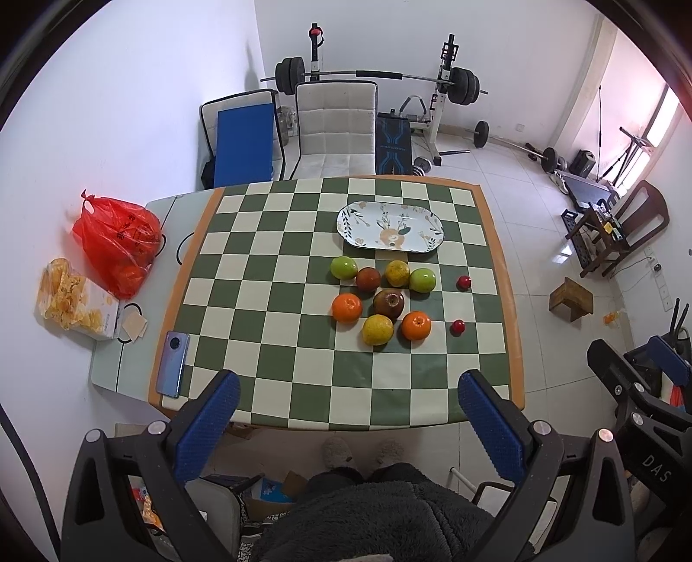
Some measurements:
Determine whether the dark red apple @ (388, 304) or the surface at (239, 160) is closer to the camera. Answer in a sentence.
Depth-wise, of the dark red apple @ (388, 304) and the surface at (239, 160), the nearer is the dark red apple @ (388, 304).
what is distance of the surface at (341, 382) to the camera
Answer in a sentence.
Measured from the camera, the surface at (341, 382) is 0.507 m away.
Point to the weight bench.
(393, 144)
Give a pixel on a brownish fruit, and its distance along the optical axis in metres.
(368, 278), 0.553 m
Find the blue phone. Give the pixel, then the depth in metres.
(172, 364), 0.504 m
